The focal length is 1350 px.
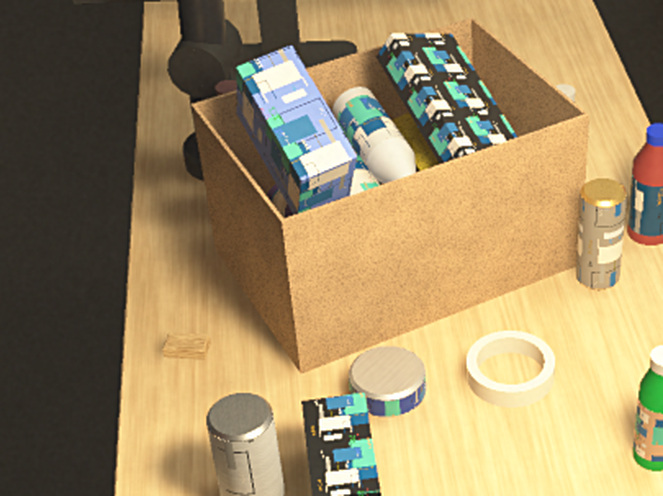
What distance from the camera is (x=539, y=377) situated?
57.76 inches

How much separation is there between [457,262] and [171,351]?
0.346 meters

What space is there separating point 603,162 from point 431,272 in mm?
396

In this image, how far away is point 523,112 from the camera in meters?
1.645

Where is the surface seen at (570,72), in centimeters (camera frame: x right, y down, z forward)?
(35.4, -26.0, 198.6)

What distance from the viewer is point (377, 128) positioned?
5.099 ft

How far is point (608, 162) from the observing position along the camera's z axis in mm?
1805

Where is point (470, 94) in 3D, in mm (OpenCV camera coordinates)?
(161, -178, 1558)

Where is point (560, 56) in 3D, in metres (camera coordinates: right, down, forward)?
(0.346, -0.289, 2.023)

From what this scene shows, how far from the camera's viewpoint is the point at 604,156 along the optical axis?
1817 mm

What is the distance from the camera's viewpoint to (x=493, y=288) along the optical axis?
1.599 metres

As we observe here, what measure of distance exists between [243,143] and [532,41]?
62.1cm

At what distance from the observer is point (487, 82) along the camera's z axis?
171.0cm

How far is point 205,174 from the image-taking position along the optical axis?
1.636 m

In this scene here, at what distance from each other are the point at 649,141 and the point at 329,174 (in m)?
0.409

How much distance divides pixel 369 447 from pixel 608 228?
413mm

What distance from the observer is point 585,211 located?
154.3 centimetres
